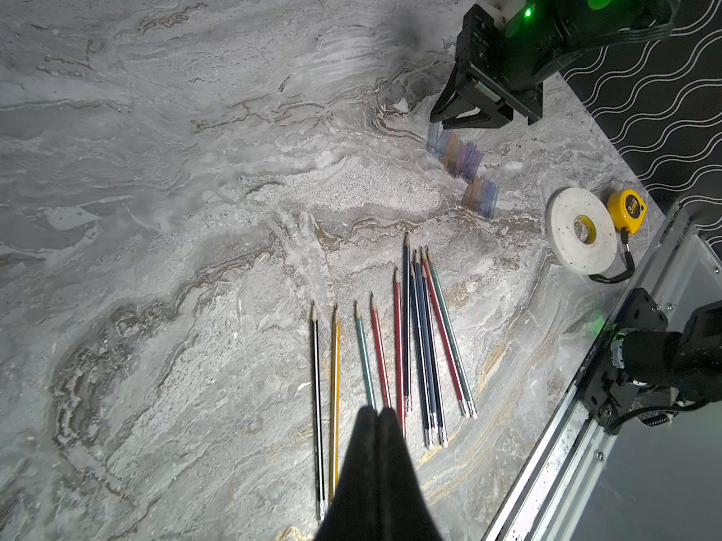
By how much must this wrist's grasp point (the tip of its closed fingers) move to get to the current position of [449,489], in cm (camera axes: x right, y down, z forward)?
(8.7, 16.9, 22.4)

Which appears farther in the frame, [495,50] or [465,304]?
[465,304]

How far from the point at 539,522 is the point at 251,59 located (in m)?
0.585

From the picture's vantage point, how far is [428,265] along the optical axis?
1.162 feet

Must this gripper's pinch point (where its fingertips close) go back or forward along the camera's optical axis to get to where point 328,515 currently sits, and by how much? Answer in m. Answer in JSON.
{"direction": "back", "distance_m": 0.035}

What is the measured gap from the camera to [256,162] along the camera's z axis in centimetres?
32.4

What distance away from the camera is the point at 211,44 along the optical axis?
1.090 ft

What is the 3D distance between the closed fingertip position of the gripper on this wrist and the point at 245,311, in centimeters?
23.5

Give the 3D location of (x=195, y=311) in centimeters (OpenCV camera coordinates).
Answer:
(-15.1, 3.4, 29.1)

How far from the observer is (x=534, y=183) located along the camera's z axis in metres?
0.418

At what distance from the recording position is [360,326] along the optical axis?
0.321 meters

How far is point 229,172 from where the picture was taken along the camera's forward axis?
1.039ft

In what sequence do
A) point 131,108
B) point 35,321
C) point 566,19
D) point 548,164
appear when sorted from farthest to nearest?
point 548,164
point 131,108
point 35,321
point 566,19

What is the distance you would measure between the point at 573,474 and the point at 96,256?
0.548 meters

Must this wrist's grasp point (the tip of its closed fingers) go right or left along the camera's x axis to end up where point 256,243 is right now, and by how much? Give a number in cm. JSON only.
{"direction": "left", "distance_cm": 11.1}

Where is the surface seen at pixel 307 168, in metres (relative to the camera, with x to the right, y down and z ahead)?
(-0.058, -0.107, 0.337)

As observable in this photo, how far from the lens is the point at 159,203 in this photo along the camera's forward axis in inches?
11.70

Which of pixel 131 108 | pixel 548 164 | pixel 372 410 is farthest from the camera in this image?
pixel 548 164

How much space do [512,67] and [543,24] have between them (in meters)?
0.036

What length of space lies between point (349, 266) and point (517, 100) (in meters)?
0.228

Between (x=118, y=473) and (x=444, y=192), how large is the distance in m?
0.402

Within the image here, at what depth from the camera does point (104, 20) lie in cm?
30.9

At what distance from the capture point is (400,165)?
1.200ft

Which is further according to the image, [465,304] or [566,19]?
[465,304]

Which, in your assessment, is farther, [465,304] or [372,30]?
[372,30]

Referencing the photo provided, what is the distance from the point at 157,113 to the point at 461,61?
303 mm

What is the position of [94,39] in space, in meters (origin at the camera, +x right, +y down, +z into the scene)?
(-0.260, -0.213, 0.305)
